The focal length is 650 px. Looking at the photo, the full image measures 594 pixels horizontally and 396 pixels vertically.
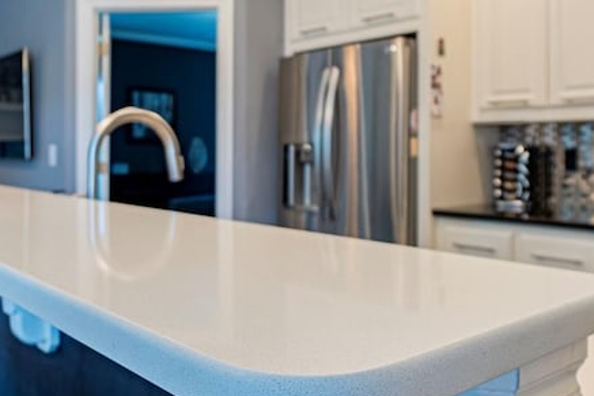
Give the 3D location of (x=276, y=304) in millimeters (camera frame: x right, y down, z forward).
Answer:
(-16, 82, 501)

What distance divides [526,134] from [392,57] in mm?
973

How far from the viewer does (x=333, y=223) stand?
10.7 ft

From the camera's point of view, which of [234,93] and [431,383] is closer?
[431,383]

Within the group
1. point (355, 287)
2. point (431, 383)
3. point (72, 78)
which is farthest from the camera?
point (72, 78)

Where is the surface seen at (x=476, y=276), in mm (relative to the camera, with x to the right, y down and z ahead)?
(169, 75, 629)

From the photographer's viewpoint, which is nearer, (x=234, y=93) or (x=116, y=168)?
(x=234, y=93)

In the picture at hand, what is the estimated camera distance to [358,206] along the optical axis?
10.5 ft

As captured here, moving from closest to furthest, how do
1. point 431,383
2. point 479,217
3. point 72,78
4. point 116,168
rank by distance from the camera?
point 431,383, point 479,217, point 72,78, point 116,168

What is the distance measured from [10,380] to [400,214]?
6.87ft

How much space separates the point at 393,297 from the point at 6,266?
0.38 meters

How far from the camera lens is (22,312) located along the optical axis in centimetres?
112

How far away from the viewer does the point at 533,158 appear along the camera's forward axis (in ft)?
10.9

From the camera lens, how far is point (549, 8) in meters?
3.08

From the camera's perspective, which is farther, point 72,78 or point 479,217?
point 72,78

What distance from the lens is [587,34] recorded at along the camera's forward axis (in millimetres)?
2984

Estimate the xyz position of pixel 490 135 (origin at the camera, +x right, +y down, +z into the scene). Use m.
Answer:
(1.04, -0.34, 3.59)

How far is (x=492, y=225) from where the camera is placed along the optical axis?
301cm

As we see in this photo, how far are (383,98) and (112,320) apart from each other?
2.73m

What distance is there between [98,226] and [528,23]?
8.94 ft

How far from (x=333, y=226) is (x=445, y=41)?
104 centimetres

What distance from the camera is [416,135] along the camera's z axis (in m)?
3.10

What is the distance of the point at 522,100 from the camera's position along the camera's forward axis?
3.22 metres
